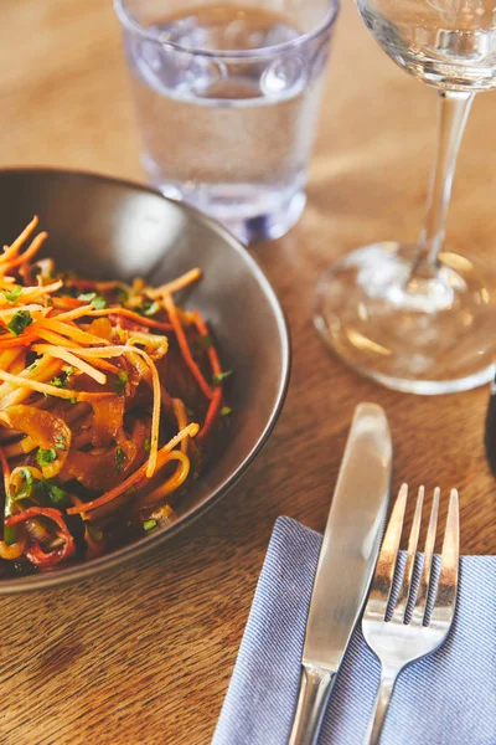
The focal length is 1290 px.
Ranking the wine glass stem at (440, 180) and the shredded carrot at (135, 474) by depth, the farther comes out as the wine glass stem.
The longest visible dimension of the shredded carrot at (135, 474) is 6 centimetres.
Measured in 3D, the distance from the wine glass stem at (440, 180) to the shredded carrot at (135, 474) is 19 centimetres.
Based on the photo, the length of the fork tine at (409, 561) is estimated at 5 centimetres.
